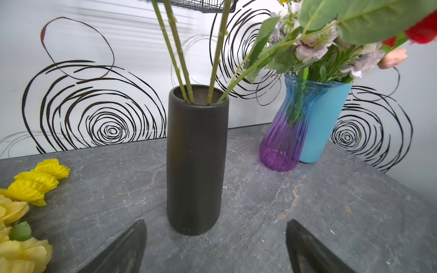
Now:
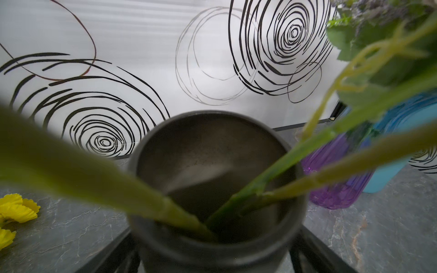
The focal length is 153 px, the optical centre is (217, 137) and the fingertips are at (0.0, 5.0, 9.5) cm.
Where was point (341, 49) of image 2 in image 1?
[277, 67]
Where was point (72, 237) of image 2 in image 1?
[97, 188]
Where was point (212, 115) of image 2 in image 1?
[196, 86]
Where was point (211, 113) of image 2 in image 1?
[196, 85]
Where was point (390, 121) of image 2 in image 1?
[306, 106]
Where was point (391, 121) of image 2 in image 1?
[306, 106]
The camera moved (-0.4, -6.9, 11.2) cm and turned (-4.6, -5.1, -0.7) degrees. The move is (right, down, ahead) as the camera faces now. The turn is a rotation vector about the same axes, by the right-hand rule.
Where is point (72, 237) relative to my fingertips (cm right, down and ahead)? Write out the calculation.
Match in image 1: (97, 188)
Lens distortion: small
Corrected for the turn = (97, 188) rotated by (4.6, 5.1, 0.7) degrees = (119, 171)
Shift in y = 171 − 237 = -66 px
Pixels from centre = 171 − 137 = 34 px
Depth = (focal length × move down − pixels from centre × move ahead) ÷ shift = (153 × (-6.9) − 34 × 11.2) ÷ (-66) = (-1055.7 − 380.8) ÷ (-66) = -1436.5 ÷ (-66) = 21.8 cm
Right of the camera ≈ -20.7 cm
Down from the camera ≈ 13.3 cm
From the fingertips = (right, down, depth) − fingertips = (-20.7, 13.3, 21.8) − (0.0, 5.0, 9.5) = (-20.7, 8.3, 12.3) cm
Between the fingers? no
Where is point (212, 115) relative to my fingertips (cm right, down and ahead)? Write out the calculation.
Match in image 1: (196, 86)
Lens distortion: small, but non-square pixels can throw off triangulation
Depth ≈ 8.9 cm
Right of the camera = (x − centre x) × depth ÷ focal length = (212 − 217) × 8.9 ÷ 153 = -0.3 cm
Down from the camera = (y − centre y) × depth ÷ focal length = (115 − 137) × 8.9 ÷ 153 = -1.3 cm
From the fingertips = (right, down, depth) − fingertips = (-0.3, -1.3, 8.9) − (0.0, 5.0, 9.5) = (-0.3, -6.3, -0.6) cm
Between the fingers? no
